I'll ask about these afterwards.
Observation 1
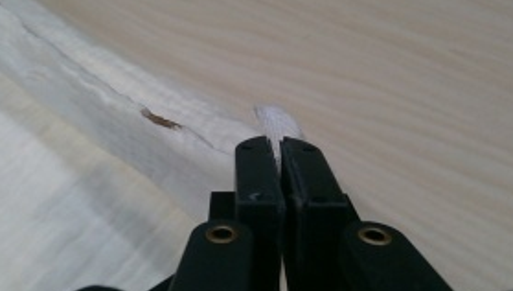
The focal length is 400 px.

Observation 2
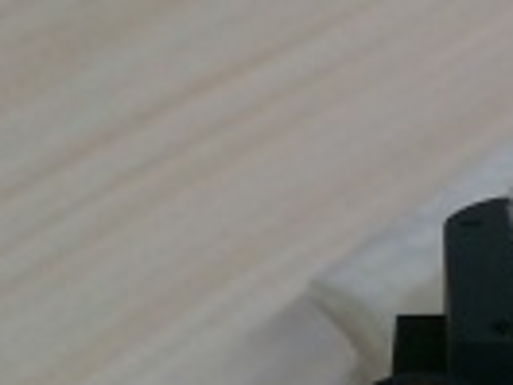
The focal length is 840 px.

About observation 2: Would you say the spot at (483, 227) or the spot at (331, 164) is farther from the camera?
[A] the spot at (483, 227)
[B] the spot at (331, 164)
[B] the spot at (331, 164)

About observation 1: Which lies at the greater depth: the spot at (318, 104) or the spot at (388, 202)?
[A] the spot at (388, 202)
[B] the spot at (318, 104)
[B] the spot at (318, 104)

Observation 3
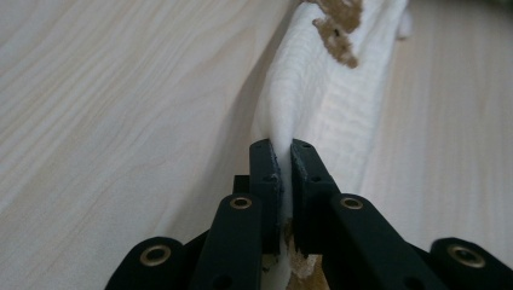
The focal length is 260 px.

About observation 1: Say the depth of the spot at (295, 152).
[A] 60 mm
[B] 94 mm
[B] 94 mm

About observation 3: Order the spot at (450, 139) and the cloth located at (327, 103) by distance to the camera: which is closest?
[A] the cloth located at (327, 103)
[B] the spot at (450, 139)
[A] the cloth located at (327, 103)

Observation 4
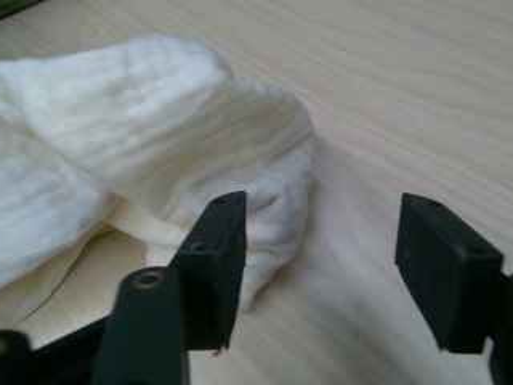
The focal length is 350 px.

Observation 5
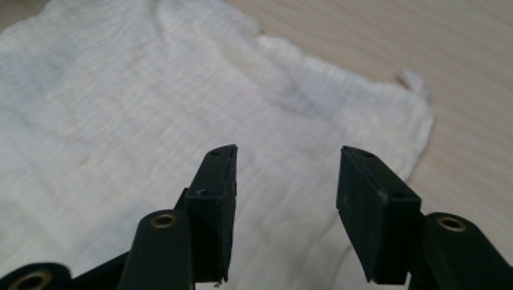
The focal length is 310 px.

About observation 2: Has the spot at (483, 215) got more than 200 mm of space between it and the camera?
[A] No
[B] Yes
[A] No

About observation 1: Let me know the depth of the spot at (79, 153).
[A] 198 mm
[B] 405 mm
[A] 198 mm

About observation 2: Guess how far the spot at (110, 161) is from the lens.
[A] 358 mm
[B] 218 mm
[B] 218 mm

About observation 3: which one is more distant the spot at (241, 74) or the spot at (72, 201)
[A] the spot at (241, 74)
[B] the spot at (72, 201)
[A] the spot at (241, 74)

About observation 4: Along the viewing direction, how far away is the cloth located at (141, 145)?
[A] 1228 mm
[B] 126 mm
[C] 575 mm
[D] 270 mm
[B] 126 mm

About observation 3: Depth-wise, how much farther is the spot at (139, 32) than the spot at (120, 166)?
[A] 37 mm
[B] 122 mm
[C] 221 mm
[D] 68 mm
[A] 37 mm

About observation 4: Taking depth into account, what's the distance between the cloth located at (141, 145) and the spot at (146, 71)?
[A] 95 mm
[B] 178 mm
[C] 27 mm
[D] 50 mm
[C] 27 mm

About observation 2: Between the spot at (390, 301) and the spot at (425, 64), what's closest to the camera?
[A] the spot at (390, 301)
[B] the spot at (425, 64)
[A] the spot at (390, 301)

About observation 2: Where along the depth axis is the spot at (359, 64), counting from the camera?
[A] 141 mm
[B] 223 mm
[B] 223 mm

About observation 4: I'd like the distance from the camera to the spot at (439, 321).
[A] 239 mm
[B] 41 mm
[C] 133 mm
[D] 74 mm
[D] 74 mm

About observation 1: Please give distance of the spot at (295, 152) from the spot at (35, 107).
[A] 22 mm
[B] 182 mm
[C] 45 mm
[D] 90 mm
[B] 182 mm

